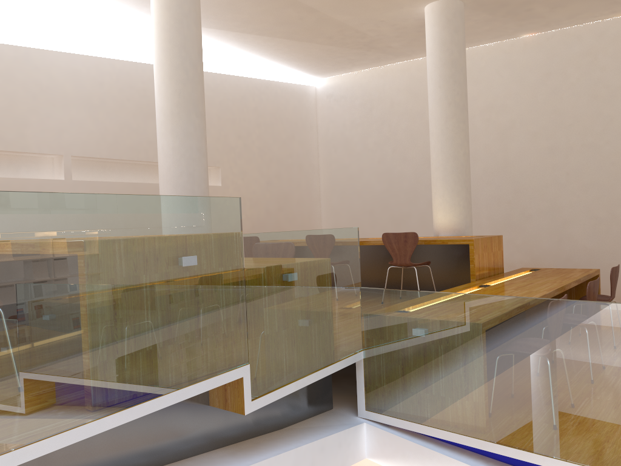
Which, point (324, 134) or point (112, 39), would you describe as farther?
point (324, 134)

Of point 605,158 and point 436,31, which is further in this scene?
point 605,158

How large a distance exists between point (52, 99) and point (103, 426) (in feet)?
15.4

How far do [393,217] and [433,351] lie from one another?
211 inches

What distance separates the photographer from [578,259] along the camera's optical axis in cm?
667

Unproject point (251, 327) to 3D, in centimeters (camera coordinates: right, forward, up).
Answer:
(-27, 250, -44)

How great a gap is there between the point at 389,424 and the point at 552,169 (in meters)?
4.83

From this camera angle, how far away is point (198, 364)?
7.26 feet

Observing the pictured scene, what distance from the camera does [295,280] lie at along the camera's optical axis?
2791 millimetres

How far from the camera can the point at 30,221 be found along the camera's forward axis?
1.65m

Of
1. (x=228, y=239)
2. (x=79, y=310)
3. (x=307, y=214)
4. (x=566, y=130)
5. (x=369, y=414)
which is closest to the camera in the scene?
(x=79, y=310)

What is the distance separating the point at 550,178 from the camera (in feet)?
22.4

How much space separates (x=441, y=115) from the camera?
5858mm

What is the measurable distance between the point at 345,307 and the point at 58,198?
6.18 ft

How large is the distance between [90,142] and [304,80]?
4226 millimetres

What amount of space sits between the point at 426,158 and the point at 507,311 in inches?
214

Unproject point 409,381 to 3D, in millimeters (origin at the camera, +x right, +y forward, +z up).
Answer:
(578, 3134, -868)

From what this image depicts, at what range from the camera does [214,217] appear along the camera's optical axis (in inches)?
91.2

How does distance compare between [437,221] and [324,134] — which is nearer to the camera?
[437,221]

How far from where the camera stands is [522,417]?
106 inches

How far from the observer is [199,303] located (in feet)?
7.31

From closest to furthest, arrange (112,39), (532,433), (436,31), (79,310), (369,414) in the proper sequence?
1. (79,310)
2. (532,433)
3. (369,414)
4. (436,31)
5. (112,39)

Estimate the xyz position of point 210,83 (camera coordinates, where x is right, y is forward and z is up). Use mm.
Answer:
(-1348, 7265, 2019)
